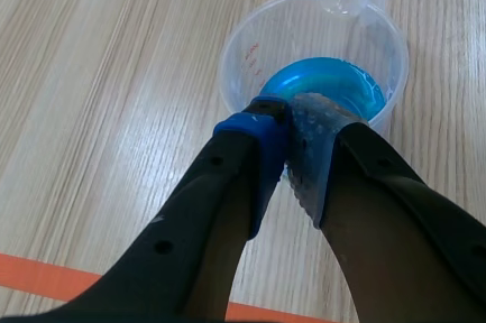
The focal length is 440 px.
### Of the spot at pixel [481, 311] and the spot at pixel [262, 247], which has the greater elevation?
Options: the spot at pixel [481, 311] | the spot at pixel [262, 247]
the spot at pixel [481, 311]

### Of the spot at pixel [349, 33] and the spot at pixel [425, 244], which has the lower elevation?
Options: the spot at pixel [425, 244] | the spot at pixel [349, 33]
the spot at pixel [349, 33]

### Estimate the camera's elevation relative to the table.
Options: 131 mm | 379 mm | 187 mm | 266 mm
266 mm

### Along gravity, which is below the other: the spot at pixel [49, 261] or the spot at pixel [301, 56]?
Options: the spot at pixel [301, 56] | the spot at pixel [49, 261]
the spot at pixel [49, 261]

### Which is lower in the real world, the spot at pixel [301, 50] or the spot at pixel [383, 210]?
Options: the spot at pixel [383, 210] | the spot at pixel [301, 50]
the spot at pixel [301, 50]

